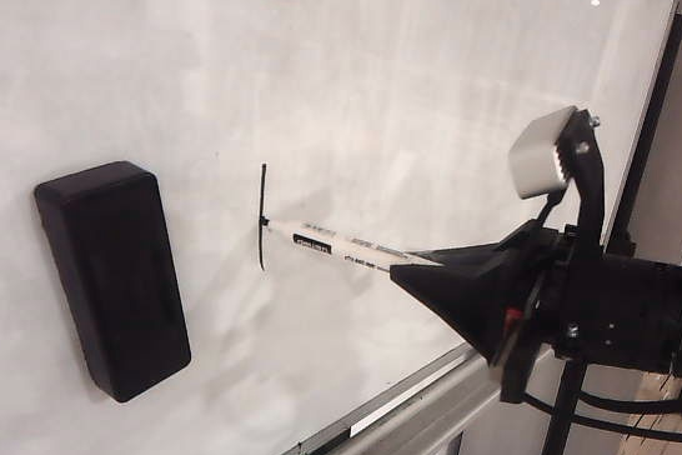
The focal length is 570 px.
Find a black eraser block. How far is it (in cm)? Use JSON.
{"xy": [103, 219], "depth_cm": 26.9}
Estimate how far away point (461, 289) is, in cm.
31.4
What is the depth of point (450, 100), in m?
0.505
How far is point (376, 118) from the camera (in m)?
0.437
